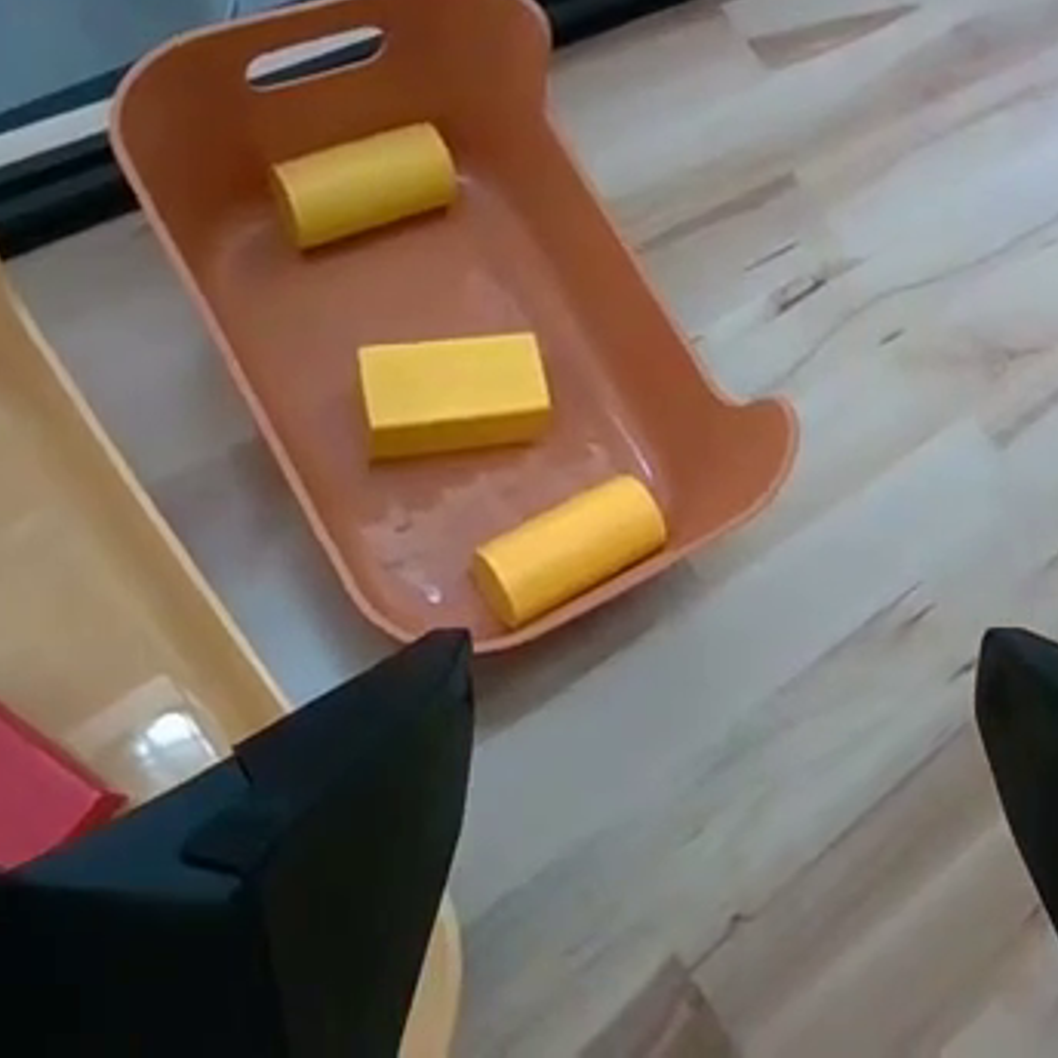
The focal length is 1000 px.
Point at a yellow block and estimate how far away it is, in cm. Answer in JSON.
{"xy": [592, 536], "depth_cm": 32.6}
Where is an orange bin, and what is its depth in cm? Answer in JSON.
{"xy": [509, 262], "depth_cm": 37.9}
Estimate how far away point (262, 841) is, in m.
0.062
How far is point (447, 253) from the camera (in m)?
0.374
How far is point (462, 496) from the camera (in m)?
0.350
